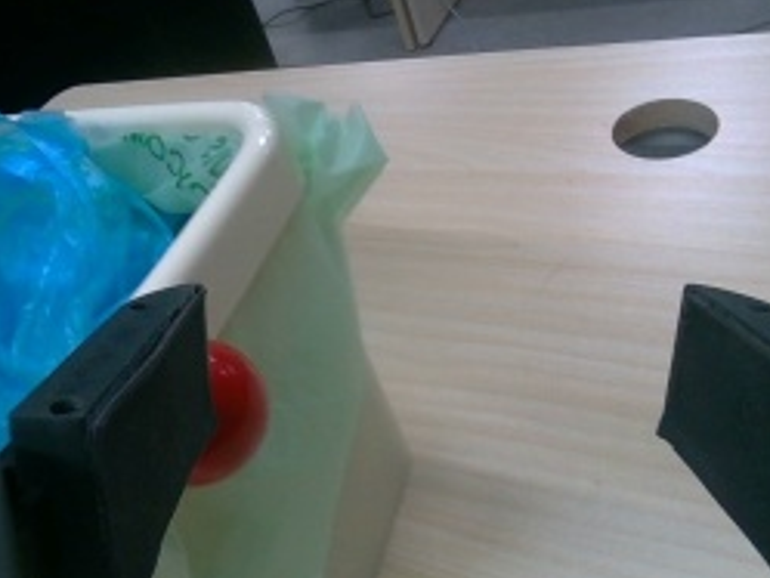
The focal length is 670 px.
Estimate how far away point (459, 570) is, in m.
0.22
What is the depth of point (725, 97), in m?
0.34
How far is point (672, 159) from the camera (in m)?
0.32
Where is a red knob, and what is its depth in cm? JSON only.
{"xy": [233, 409], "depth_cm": 9.9}
